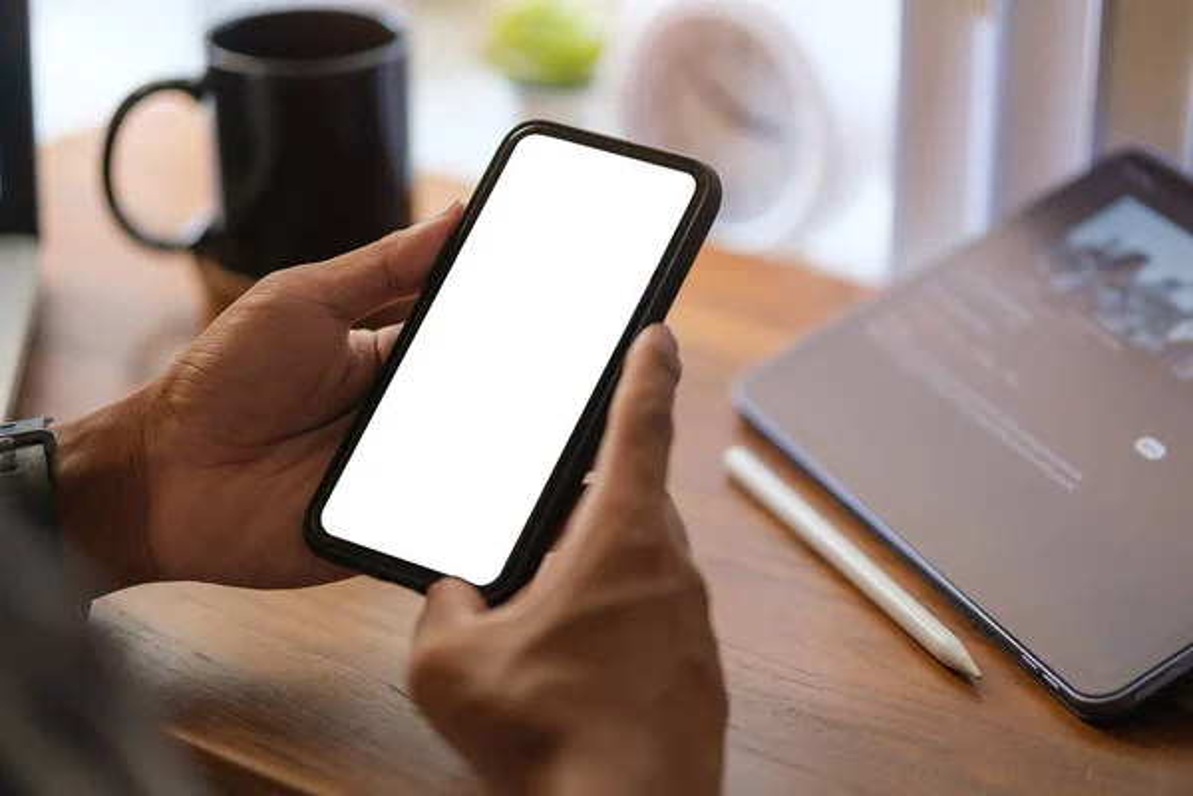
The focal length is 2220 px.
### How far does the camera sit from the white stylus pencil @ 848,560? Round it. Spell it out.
seventy-seven centimetres

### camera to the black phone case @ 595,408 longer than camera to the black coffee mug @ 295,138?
nope

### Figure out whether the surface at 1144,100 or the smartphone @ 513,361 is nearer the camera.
the smartphone @ 513,361

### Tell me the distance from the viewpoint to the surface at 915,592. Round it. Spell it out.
seventy-six centimetres

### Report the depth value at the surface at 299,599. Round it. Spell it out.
seventy-six centimetres

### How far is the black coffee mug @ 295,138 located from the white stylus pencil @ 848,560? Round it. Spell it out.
twenty-seven centimetres

